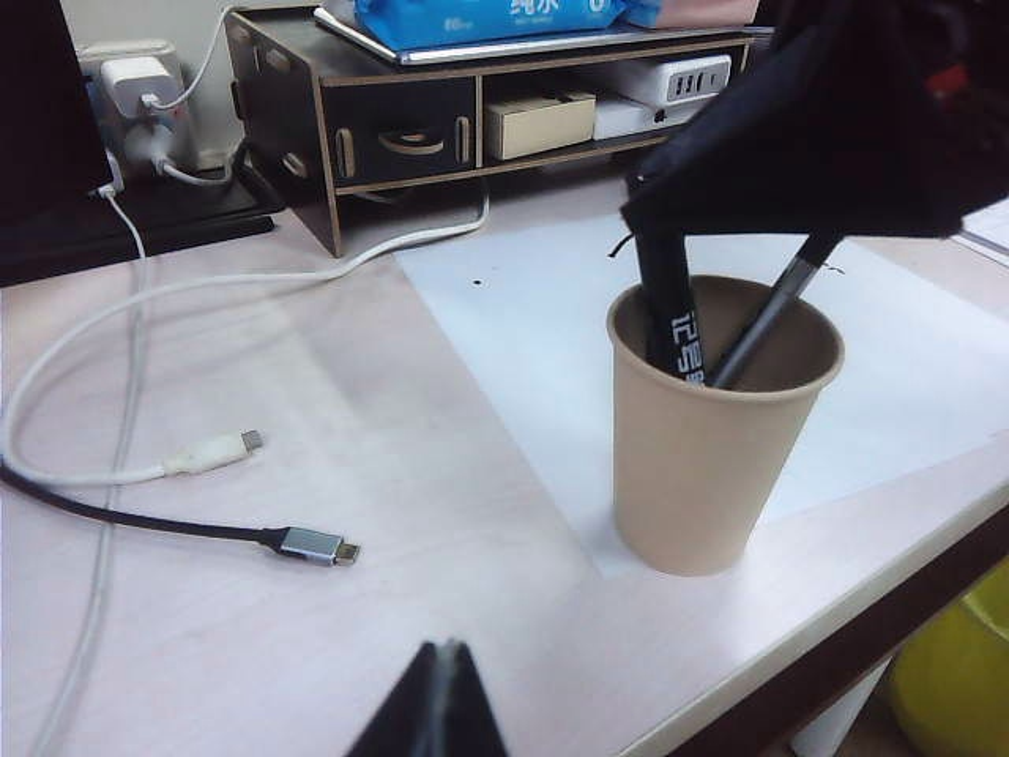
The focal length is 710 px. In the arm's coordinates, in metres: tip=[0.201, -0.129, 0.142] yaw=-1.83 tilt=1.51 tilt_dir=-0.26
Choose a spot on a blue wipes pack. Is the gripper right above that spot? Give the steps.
Blue wipes pack: at (407, 24)
Going straight down, the gripper lands: below the picture
Error right in the picture: about -0.061 m
Error up in the picture: about 0.416 m
Picture right, in the arm's axes = (cos(yaw), sin(yaw)) = (cos(-1.83), sin(-1.83)) = (-0.256, -0.967)
Picture up, in the arm's axes = (-sin(yaw), cos(yaw)) = (0.967, -0.256)
Move = error right * picture right + error up * picture up = -0.061 * (-0.256, -0.967) + 0.416 * (0.967, -0.256) = (0.418, -0.048) m
New position = tip + move = (0.201, -0.129) + (0.418, -0.048) = (0.619, -0.177) m
Distance to move = sqrt(0.418^2 + (-0.048)^2) = 0.421 m
Lined up (within 0.02 m)? 0.421 >= 0.02, so no
